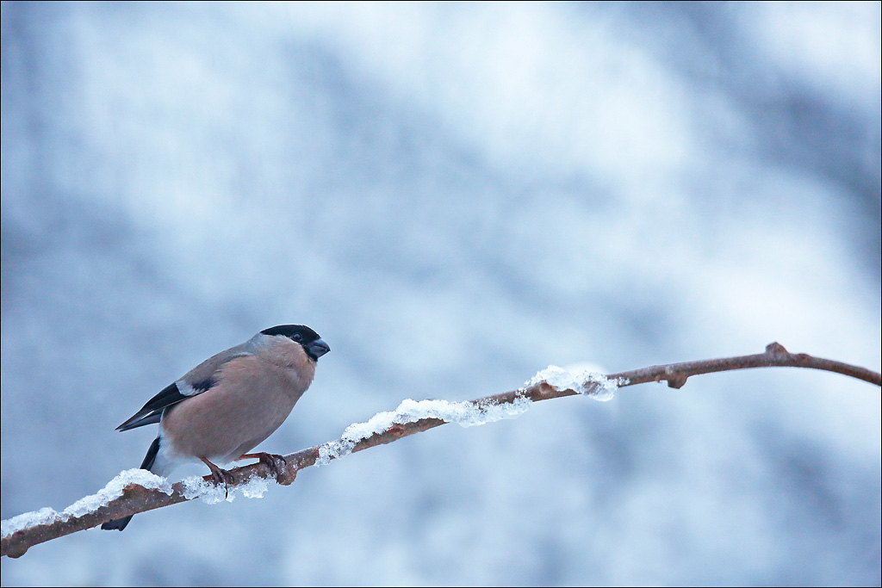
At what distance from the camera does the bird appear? Approximately 0.478 m.
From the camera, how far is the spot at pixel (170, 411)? The spot at pixel (170, 411) sits about 0.491 m away.
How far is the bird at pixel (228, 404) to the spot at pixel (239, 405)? It comes to 0.005 m.
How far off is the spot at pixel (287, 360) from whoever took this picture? It's about 0.507 m away.
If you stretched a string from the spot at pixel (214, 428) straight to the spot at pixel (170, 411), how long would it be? It's about 0.030 m.
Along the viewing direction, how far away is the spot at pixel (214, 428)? Its depth is about 0.475 m.
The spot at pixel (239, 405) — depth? The spot at pixel (239, 405) sits about 0.478 m away.
